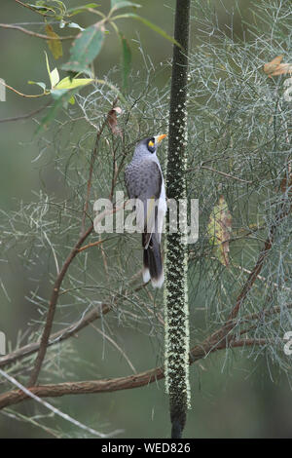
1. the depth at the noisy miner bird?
The noisy miner bird sits about 1.72 m away.
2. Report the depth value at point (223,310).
Roughly 1.74 m.
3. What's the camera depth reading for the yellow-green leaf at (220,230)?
It's about 1.67 m away.
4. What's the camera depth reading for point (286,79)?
The depth is 1.64 m.
